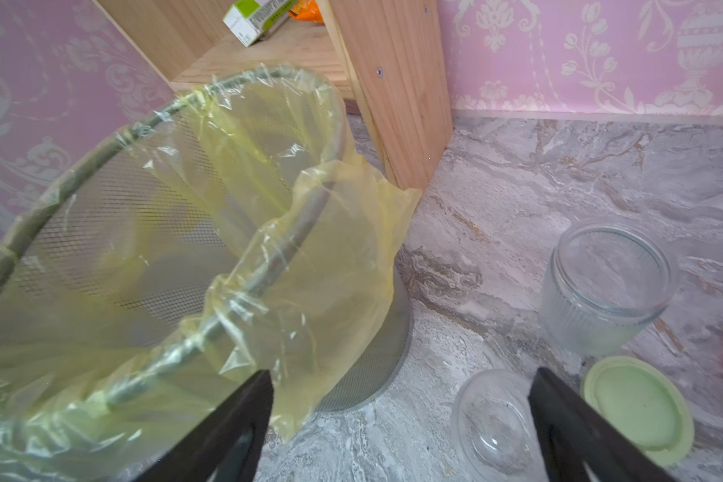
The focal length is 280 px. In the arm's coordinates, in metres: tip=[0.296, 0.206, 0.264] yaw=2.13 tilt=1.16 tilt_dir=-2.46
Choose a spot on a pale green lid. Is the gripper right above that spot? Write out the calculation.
Pale green lid: at (626, 389)
Going straight down, the gripper lands at: (464, 443)
Gap right in the image ≈ 0.155 m
Gap up in the image ≈ 0.037 m
Image right, in the arm's axes = (cos(yaw), sin(yaw)) = (cos(2.13), sin(2.13)) = (-0.531, 0.848)
Image up, in the arm's axes = (-sin(yaw), cos(yaw)) = (-0.848, -0.531)
Move = gap right * image right + gap up * image up = 0.155 * (-0.531, 0.848) + 0.037 * (-0.848, -0.531) = (-0.114, 0.112) m
New position = tip + move = (0.296, 0.206) + (-0.114, 0.112) = (0.182, 0.318) m
Distance to move = sqrt((-0.114)^2 + 0.112^2) = 0.160 m
Lined up (within 0.02 m)? 0.160 >= 0.02, so no
